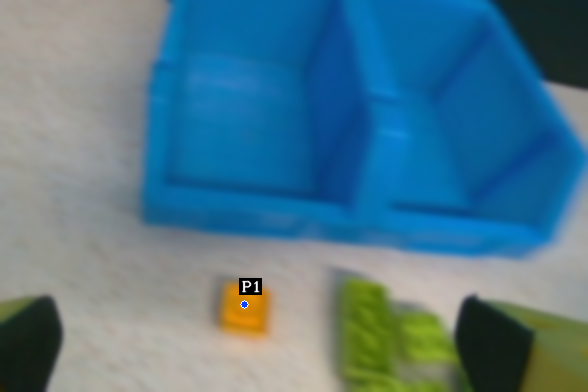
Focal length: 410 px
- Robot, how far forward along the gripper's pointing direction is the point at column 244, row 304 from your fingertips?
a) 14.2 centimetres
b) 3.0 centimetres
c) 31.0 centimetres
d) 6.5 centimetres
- a
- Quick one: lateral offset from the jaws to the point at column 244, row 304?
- 0.9 centimetres to the left
